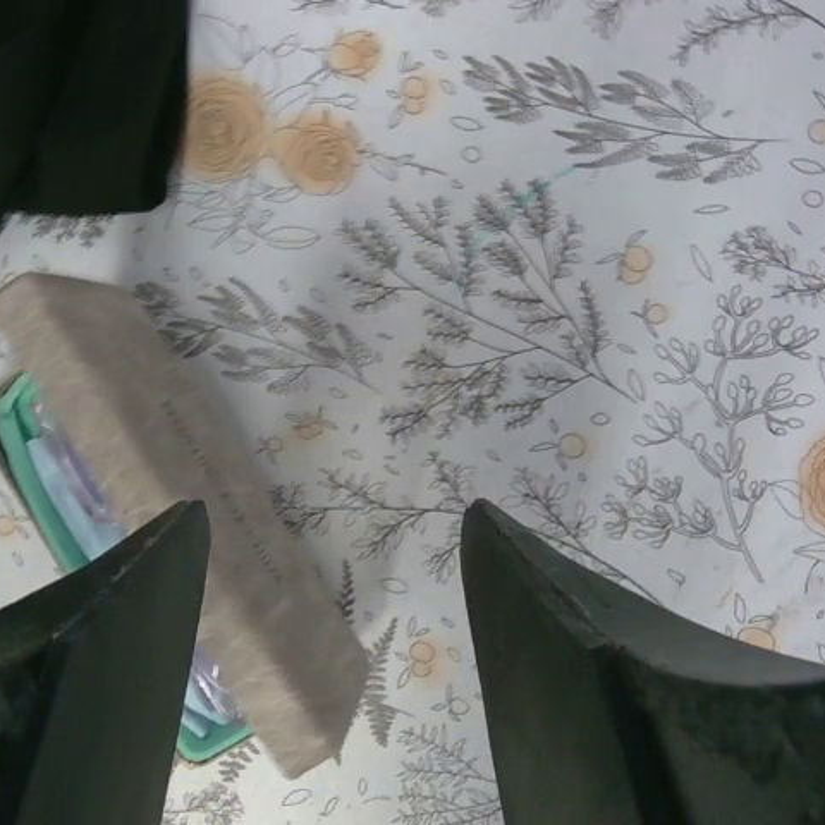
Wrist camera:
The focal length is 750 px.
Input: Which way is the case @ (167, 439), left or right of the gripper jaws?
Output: left
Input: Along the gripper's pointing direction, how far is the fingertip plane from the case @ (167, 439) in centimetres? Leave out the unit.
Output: 5.4
